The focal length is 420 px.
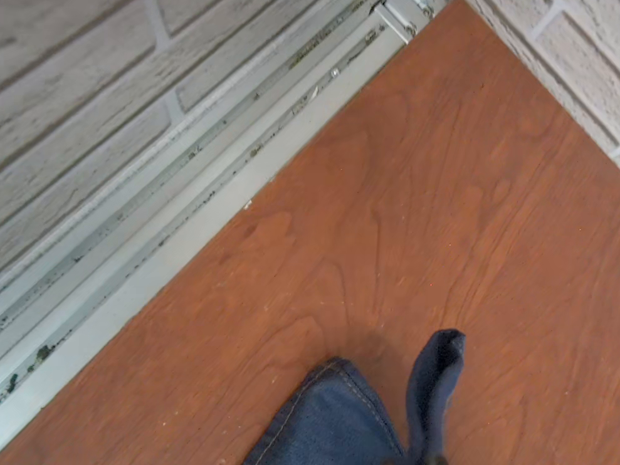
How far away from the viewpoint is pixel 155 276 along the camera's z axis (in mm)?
335

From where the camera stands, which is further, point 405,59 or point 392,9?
point 392,9

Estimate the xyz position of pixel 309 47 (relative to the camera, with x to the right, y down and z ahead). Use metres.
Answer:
(0.003, -0.166, 0.419)

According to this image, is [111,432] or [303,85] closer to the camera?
[111,432]

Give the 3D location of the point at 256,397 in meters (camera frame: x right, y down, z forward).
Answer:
(-0.034, 0.106, 0.308)

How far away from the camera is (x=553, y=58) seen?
1.205 feet

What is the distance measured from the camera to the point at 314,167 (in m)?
0.347

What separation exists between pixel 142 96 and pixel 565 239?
0.362 meters

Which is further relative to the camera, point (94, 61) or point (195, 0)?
point (195, 0)

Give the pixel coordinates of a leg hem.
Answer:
(436, 385)

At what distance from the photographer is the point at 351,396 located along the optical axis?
301 mm

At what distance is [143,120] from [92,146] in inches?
1.52

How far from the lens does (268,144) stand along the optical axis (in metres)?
0.368

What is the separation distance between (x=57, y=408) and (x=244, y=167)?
0.188 m

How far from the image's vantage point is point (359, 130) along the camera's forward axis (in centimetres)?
35.7

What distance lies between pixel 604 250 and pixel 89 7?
0.424 metres

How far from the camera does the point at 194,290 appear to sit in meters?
0.320

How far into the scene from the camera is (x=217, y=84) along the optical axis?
0.386 m
